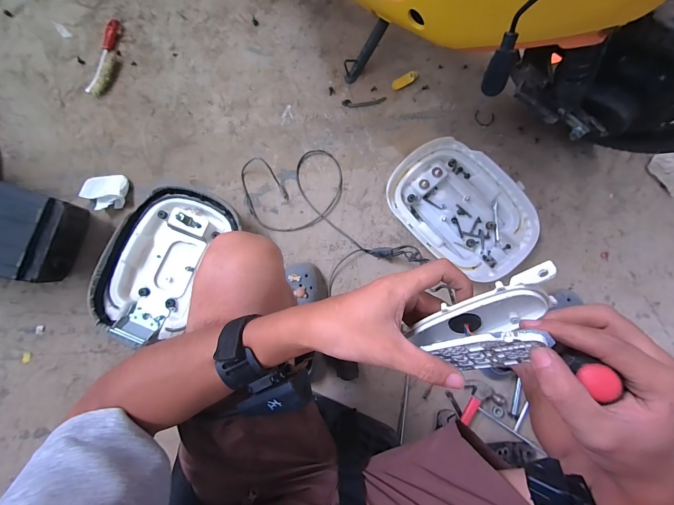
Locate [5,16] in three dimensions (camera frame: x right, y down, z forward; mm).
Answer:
(-901, -643, 797)

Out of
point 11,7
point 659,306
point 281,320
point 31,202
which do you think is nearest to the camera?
point 281,320

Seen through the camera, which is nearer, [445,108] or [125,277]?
[125,277]

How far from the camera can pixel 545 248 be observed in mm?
723

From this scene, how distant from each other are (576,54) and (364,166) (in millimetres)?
440

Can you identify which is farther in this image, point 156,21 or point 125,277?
point 156,21

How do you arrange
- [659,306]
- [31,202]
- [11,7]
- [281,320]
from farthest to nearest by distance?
1. [11,7]
2. [659,306]
3. [31,202]
4. [281,320]

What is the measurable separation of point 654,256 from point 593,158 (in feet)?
0.913

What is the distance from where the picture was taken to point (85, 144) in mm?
751

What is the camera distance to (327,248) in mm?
738

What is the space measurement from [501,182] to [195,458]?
2.615 ft

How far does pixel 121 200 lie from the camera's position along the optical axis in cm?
72.9

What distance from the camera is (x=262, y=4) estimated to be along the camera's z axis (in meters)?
0.838

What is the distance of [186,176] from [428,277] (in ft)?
2.408

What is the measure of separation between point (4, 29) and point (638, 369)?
55.74 inches

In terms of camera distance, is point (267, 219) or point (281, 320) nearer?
point (281, 320)

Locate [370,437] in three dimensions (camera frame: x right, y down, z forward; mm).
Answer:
(67, 370, 587)

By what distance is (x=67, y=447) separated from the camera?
225 mm

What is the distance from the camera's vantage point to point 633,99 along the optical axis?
0.525m

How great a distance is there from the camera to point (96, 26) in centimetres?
82.5

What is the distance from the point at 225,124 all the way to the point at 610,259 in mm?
1028

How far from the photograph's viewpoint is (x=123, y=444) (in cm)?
24.0

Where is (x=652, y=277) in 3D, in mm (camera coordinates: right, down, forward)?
(762, 61, 708)
